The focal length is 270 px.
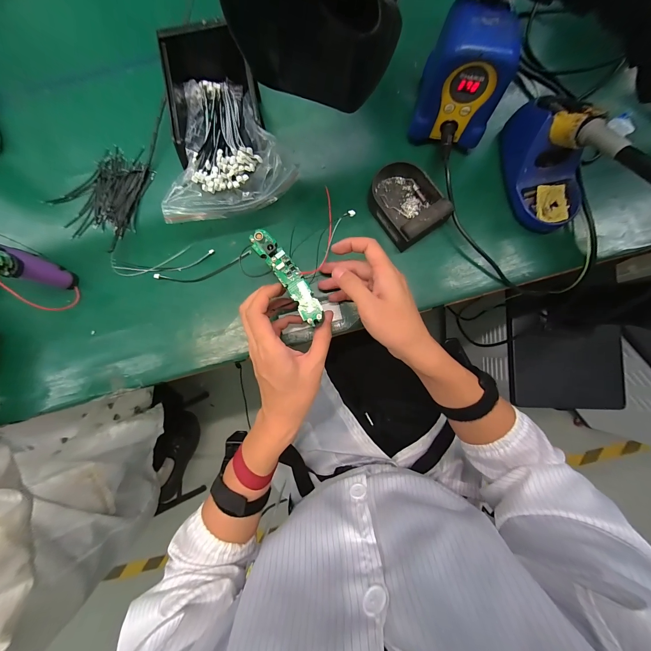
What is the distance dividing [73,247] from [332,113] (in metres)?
0.422

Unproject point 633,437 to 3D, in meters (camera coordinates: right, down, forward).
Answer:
(1.003, 0.366, 0.893)

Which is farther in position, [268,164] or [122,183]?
[122,183]

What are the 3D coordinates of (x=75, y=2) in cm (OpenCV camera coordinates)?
(-40.2, -52.0, 44.1)

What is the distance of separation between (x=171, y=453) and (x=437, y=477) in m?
0.800

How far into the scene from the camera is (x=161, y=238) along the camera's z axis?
0.391 m

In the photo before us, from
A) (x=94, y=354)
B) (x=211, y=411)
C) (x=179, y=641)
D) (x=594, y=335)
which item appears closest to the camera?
(x=179, y=641)

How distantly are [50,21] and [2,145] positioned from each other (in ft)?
0.706

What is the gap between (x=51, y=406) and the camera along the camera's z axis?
37.2 centimetres

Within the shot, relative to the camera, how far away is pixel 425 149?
388mm

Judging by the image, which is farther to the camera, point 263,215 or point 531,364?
point 531,364

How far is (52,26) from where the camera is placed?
0.426 meters

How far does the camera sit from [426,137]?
0.373 m

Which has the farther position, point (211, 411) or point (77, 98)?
point (211, 411)

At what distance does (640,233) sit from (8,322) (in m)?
0.884

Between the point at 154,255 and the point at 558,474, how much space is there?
55.9 cm

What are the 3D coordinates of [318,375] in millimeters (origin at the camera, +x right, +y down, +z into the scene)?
(-7, 55, 297)

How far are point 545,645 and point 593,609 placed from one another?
4.2 centimetres

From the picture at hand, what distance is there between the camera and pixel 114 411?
59.1cm

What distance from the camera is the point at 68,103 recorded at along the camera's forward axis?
0.417 metres

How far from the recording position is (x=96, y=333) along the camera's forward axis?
372 millimetres

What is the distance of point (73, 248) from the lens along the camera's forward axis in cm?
39.0

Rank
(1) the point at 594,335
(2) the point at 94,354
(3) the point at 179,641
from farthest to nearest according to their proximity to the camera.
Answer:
1. (1) the point at 594,335
2. (2) the point at 94,354
3. (3) the point at 179,641
